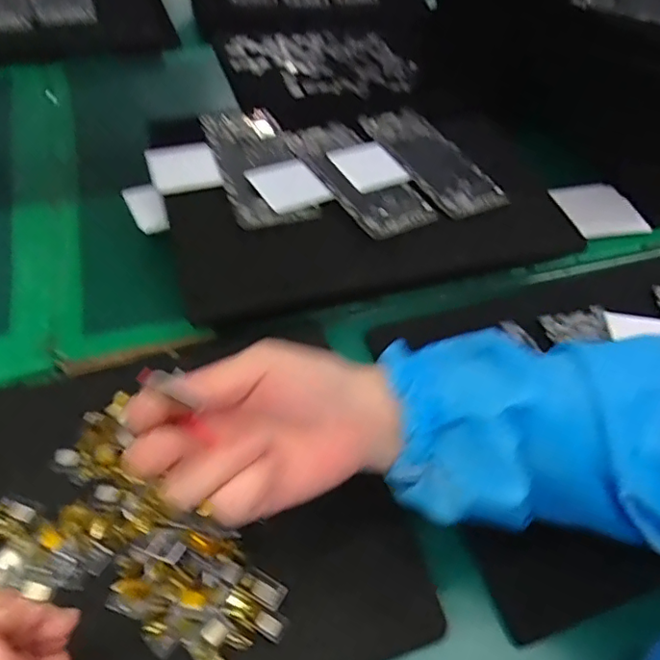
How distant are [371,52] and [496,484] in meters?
0.68

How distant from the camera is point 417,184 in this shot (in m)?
0.51

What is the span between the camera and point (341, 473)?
0.28 meters

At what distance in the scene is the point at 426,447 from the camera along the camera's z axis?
0.27m

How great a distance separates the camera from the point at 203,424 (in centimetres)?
26.3

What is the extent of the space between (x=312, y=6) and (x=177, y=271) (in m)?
0.58

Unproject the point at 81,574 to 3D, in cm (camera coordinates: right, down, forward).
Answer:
(-15.0, 14.7, 33.6)

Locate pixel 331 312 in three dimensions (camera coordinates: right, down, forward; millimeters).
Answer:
(1, -15, 469)

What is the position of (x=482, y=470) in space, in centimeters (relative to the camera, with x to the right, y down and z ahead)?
(7.3, 6.8, 26.9)

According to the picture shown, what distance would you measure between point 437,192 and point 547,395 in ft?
0.92

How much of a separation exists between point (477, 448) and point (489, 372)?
0.04 meters

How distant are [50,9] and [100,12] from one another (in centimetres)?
6.4

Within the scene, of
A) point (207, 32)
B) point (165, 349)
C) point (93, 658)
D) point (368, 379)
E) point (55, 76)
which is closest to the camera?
point (368, 379)

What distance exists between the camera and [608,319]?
48.4cm

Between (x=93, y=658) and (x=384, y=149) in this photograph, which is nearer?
(x=93, y=658)

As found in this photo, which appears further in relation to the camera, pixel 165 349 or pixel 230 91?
pixel 230 91

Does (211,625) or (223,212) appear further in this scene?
(223,212)

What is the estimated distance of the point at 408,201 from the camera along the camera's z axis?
495 millimetres

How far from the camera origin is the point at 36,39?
2.308 feet

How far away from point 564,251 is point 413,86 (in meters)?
0.35

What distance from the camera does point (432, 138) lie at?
1.850 feet

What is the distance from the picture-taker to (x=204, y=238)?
0.47 m

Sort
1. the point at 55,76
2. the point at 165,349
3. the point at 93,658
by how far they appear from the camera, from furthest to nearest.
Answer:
the point at 55,76 > the point at 165,349 > the point at 93,658
